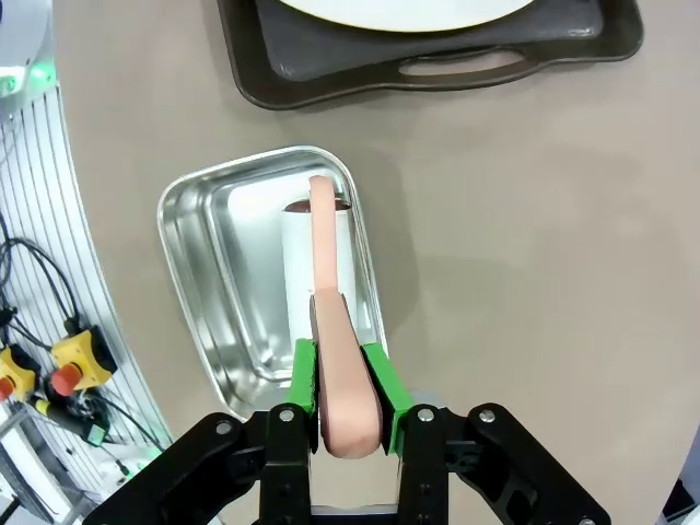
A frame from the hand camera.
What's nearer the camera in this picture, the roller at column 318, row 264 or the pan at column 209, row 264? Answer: the roller
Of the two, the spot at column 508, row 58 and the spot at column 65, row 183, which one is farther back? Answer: the spot at column 65, row 183
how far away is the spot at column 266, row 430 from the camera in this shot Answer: ~3.8in
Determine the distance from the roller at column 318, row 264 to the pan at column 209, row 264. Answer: ~5.0in
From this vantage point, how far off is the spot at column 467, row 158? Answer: ~10.2in
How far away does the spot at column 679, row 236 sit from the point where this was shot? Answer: ~10.0in
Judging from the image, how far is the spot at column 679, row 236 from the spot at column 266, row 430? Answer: ~13.7in
